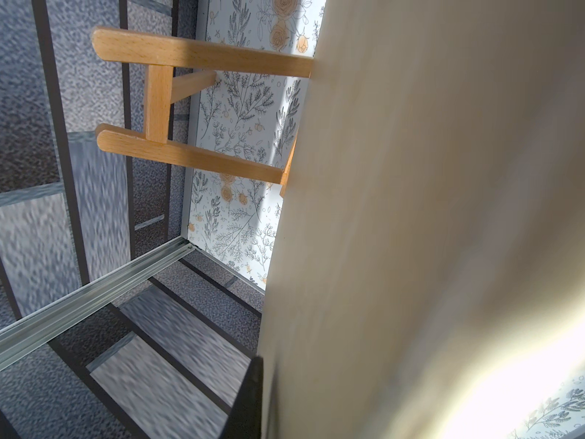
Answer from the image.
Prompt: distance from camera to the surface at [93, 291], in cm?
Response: approximately 43.1 cm

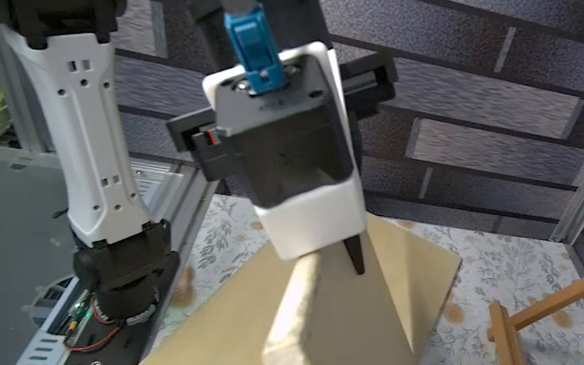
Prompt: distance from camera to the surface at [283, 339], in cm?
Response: approximately 8.5 cm

